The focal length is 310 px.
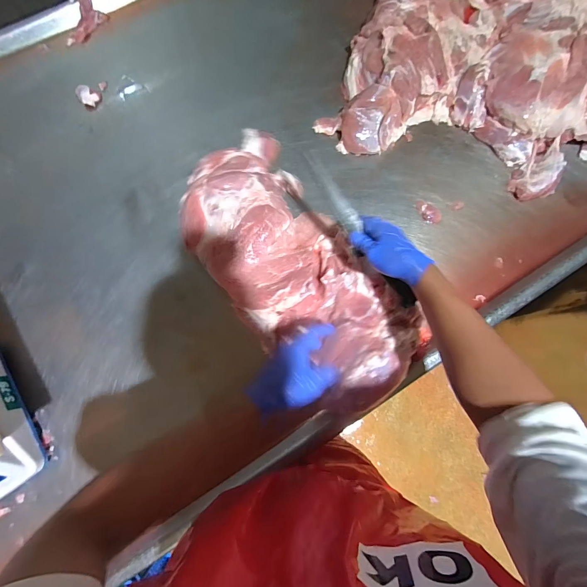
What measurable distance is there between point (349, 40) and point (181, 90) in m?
0.41

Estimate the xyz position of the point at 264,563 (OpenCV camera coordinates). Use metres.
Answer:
(-0.024, 0.218, 0.254)

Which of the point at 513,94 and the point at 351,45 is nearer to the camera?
the point at 513,94

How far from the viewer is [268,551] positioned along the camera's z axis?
0.27m

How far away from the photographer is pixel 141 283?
0.63 meters

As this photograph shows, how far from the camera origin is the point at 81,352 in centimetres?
59.9

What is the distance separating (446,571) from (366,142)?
698mm

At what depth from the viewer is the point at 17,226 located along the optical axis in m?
0.64

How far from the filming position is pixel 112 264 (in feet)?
2.07

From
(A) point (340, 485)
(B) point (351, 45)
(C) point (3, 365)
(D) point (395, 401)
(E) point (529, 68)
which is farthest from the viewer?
(D) point (395, 401)

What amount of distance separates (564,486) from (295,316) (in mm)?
399

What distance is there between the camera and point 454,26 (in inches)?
26.75

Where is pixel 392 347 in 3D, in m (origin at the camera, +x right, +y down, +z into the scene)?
(0.163, 0.088, 0.518)

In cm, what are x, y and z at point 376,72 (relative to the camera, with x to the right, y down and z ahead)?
(17.6, -47.1, 66.9)

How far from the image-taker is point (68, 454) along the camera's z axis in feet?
1.85

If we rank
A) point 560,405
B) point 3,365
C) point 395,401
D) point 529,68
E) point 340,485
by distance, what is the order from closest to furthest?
point 560,405, point 340,485, point 3,365, point 529,68, point 395,401

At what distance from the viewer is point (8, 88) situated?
71.5cm

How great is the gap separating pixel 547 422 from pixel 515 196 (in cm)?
55.8

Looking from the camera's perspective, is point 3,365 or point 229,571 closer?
point 229,571

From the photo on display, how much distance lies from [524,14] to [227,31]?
2.116 ft

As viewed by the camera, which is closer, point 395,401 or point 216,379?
point 216,379

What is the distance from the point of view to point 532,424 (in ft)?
1.03

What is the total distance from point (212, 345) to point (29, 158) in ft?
1.87
